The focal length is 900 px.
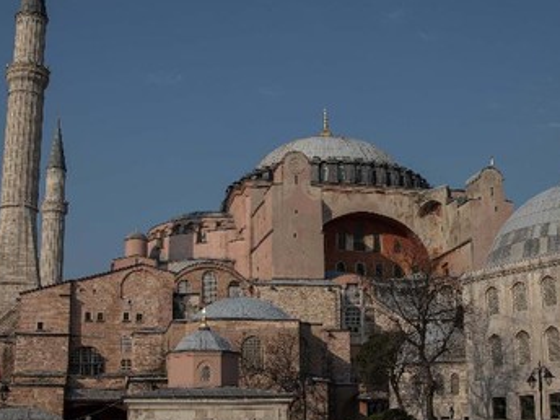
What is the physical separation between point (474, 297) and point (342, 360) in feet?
24.8

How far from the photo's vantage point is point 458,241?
45.7 metres

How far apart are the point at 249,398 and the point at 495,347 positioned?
10.4m

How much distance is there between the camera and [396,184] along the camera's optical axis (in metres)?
52.3

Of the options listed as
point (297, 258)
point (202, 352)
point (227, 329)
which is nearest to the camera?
point (202, 352)

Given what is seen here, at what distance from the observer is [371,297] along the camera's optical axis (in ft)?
137

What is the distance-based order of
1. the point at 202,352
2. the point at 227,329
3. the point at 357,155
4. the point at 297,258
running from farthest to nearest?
the point at 357,155 > the point at 297,258 > the point at 227,329 > the point at 202,352

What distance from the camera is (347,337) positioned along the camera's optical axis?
38.3 meters

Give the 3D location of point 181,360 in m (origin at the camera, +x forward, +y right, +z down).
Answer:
(29.01, -3.18, 4.86)

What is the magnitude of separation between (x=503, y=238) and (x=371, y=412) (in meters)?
9.02

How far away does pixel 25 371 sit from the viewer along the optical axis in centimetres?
3628

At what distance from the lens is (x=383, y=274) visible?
1925 inches

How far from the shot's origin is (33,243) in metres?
45.8

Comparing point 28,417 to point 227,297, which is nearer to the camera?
point 28,417

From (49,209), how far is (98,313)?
18.3 m

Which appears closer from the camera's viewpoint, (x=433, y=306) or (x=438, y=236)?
(x=433, y=306)

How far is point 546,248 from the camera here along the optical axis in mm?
31061

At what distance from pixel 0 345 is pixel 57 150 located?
22299mm

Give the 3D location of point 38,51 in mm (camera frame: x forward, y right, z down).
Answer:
(48567, -12869, -8436)

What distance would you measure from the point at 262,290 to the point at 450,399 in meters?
10.1

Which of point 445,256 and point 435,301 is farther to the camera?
point 445,256

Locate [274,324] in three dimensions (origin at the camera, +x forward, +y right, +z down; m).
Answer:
(35.81, -0.23, 4.58)

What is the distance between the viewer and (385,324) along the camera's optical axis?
40865 millimetres
